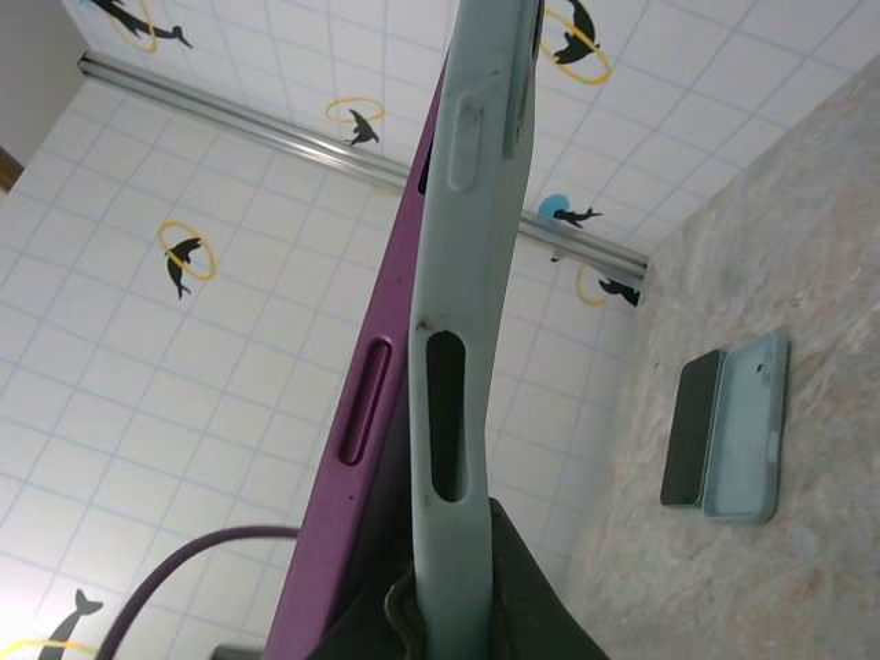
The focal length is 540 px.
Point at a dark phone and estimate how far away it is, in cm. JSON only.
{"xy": [697, 384], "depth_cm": 51.3}
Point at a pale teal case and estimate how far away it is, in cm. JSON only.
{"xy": [740, 487], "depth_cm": 40.8}
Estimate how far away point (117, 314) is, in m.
0.767
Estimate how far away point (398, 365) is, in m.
0.077
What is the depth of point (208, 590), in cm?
69.1
